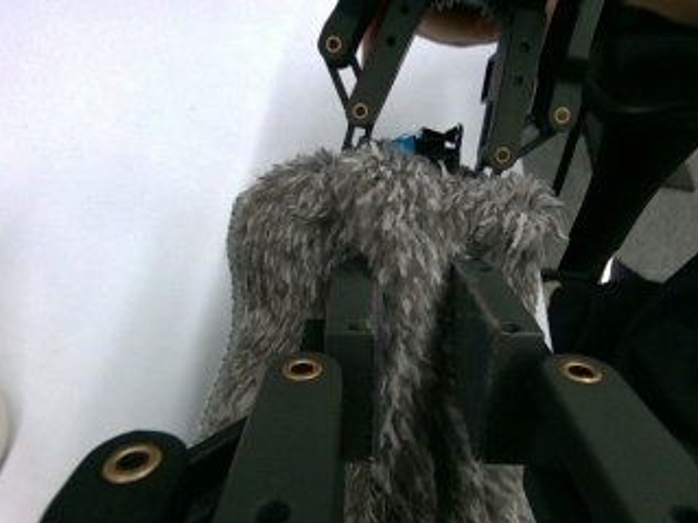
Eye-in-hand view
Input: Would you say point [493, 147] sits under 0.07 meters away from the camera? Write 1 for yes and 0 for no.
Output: 0
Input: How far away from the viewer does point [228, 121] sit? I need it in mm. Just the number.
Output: 336
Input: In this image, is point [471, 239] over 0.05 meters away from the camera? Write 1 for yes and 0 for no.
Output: 1
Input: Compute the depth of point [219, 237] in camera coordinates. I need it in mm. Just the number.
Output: 285
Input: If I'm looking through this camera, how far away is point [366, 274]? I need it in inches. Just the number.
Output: 3.7
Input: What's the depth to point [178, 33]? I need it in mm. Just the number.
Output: 381
